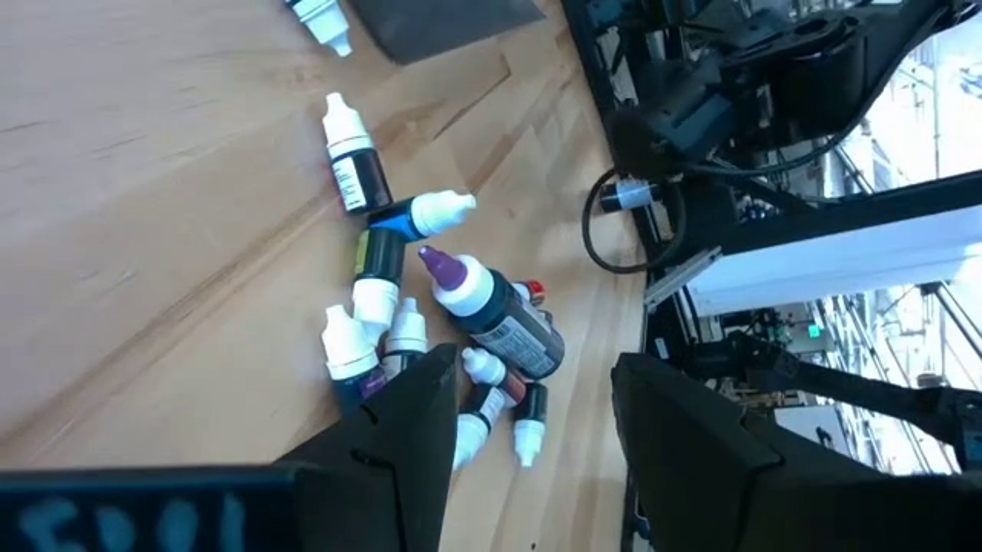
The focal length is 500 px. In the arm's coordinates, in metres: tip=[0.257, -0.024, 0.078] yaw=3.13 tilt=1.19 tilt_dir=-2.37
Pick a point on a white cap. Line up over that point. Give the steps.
White cap: pixel (438, 207)
Going straight down, the gripper lands at: (308, 392)
Gap right in the picture ≈ 0.019 m
Gap up in the picture ≈ 0.062 m
Picture right, in the arm's axes = (cos(yaw), sin(yaw)) = (cos(3.13), sin(3.13)) = (-1.000, 0.012)
Picture up, in the arm's axes = (-sin(yaw), cos(yaw)) = (-0.012, -1.000)
Move = gap right × picture right + gap up × picture up = 0.019 × (-1.000, 0.012) + 0.062 × (-0.012, -1.000) = (-0.020, -0.062) m
Goal = tip + move = (0.257, -0.024) + (-0.020, -0.062) = (0.237, -0.086) m
Distance to move = √((-0.020)² + (-0.062)²) = 0.065 m
Lined up to begin with (within 0.02 m)? 0.065 ≥ 0.02, so no
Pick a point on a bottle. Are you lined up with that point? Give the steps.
Bottle: pixel (476, 293)
Going straight down, the gripper lands at: (308, 392)
Gap right in the picture ≈ 0.057 m
Gap up in the picture ≈ 0.045 m
Picture right, in the arm's axes = (cos(yaw), sin(yaw)) = (cos(3.13), sin(3.13)) = (-1.000, 0.012)
Picture up, in the arm's axes = (-sin(yaw), cos(yaw)) = (-0.012, -1.000)
Move = gap right × picture right + gap up × picture up = 0.057 × (-1.000, 0.012) + 0.045 × (-0.012, -1.000) = (-0.058, -0.044) m
Goal = tip + move = (0.257, -0.024) + (-0.058, -0.044) = (0.199, -0.068) m
Distance to move = √((-0.058)² + (-0.044)²) = 0.073 m
Lined up (within 0.02 m)? 0.073 ≥ 0.02, so no
